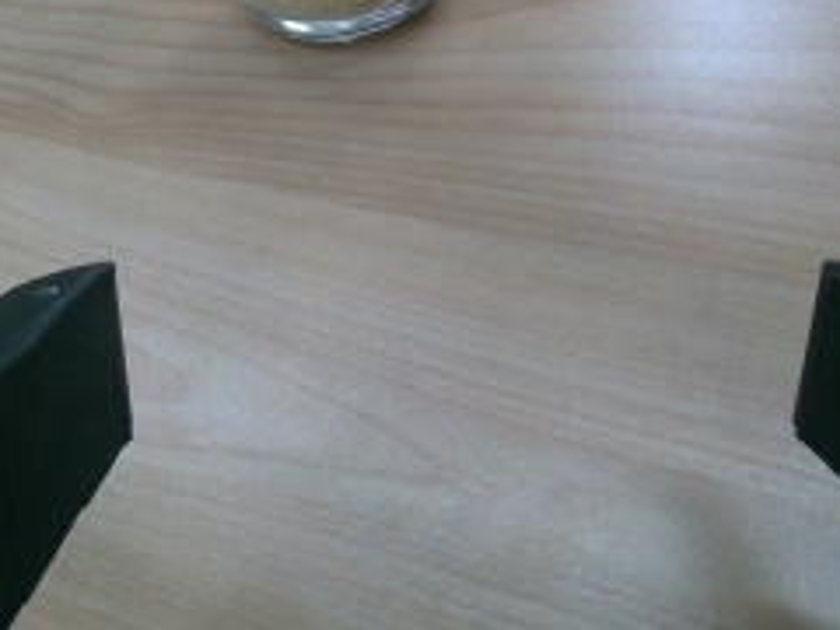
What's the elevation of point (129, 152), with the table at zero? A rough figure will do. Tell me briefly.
It's 0 cm up.
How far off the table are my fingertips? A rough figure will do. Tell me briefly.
The drop is 3 cm.
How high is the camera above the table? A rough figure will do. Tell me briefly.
The camera is at 12 cm.
